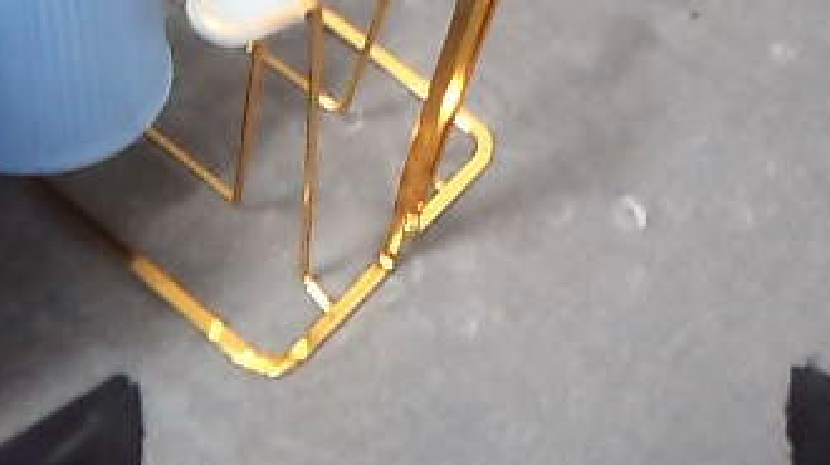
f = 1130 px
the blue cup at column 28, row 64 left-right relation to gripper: left
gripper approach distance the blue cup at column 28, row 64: 7.4 inches
